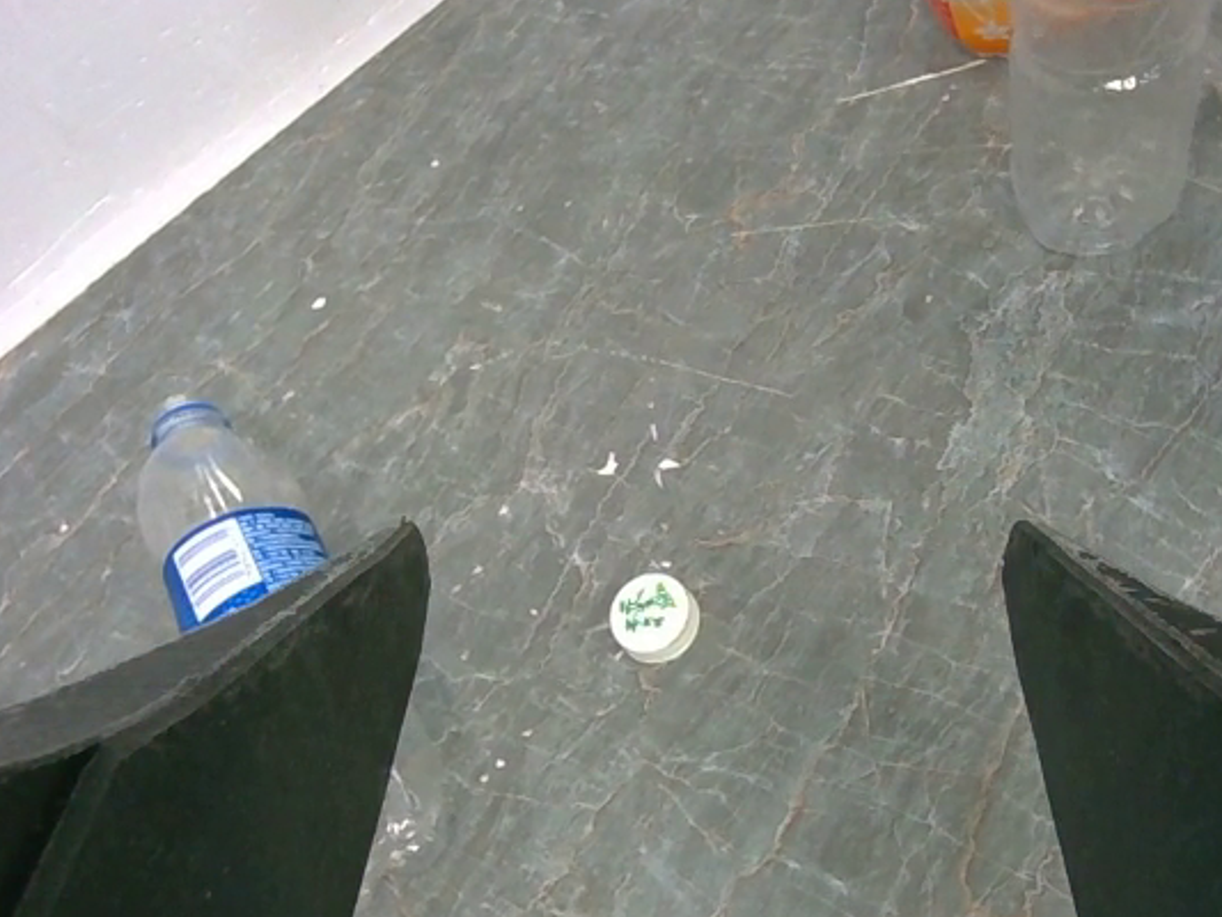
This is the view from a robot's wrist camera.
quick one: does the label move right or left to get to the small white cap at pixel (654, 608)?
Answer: right
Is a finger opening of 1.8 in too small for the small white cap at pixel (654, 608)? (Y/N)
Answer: N
